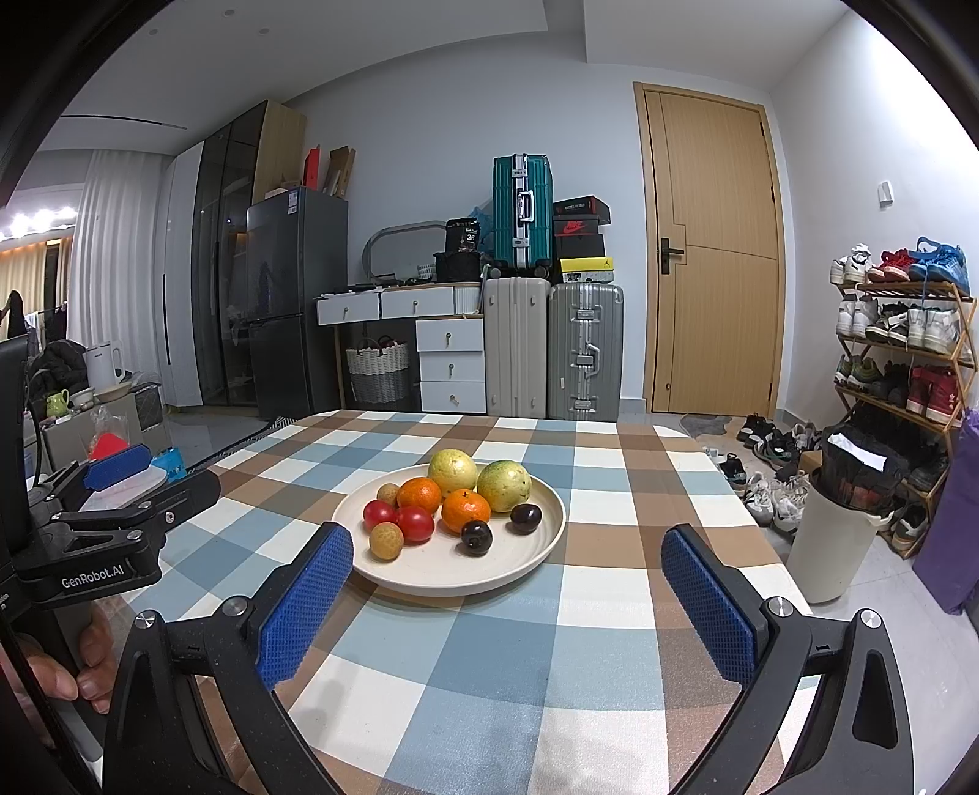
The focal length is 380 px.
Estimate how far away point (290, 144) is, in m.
1.92
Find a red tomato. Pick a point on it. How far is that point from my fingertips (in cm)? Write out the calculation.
Where the fingertips would meet: pixel (510, 527), depth ~ 12.9 cm
Red tomato: pixel (416, 523), depth ~ 29.0 cm
Forward = object depth - fingertip depth = 29.0 - 12.9 = 16.1 cm
Right of the fingertips ~ -7.5 cm
Down from the fingertips ~ 4.4 cm
Straight-line distance = sqrt(forward**2 + right**2 + down**2) = sqrt(16.1**2 + (-7.5)**2 + 4.4**2) = 18.3 cm
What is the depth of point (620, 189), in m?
1.88
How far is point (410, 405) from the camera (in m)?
2.12
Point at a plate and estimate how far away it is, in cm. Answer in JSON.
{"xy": [436, 567], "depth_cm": 27.0}
